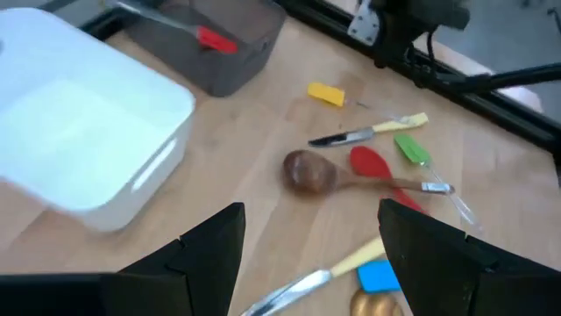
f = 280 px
Is the green spatula at <415, 153> leftward or rightward of the gripper? -> right
L/R offset to the cream-handled knife at <408, 122> from the tips, in cm? Positive means right. -> 18.2
tcp to the green spatula at <415, 153> along the approach axis, how far
Measure in cm. -> 28.6
right shift needed to reach the smooth grey bin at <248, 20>? -> no
